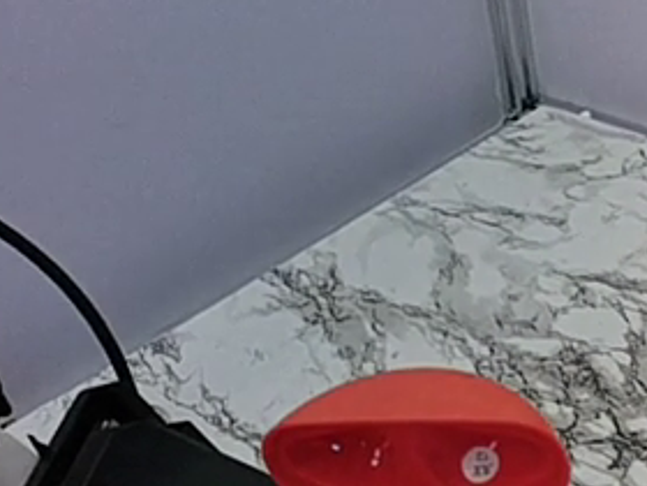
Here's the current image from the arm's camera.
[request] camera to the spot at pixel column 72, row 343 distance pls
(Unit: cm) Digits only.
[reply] 67.9
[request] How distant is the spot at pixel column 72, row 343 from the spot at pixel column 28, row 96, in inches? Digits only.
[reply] 8.6
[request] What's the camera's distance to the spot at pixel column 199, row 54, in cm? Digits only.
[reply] 66.5
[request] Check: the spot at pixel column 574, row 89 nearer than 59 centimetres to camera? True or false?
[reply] False
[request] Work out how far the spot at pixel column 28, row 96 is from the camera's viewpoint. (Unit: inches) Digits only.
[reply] 23.3
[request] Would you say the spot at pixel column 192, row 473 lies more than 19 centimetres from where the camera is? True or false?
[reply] False
